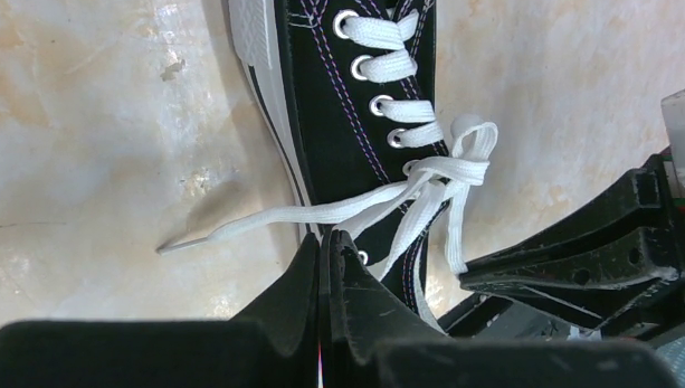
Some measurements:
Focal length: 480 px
**What distance separates the spot at (434, 353) from the spot at (13, 172) in inches? Answer in a sentence.**
The vector from the spot at (434, 353) to the spot at (13, 172) has a length of 5.9 inches.

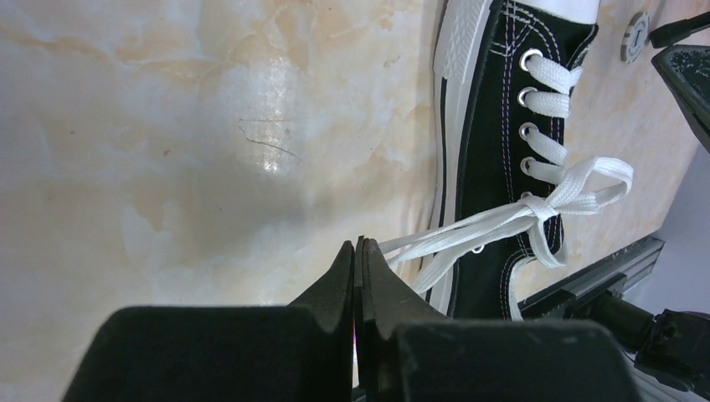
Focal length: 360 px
**What distance separates the spot at (38, 188) from the spot at (537, 30) in inches? Answer in a sentence.**
The vector from the spot at (38, 188) to the spot at (537, 30) has a length of 7.6 inches.

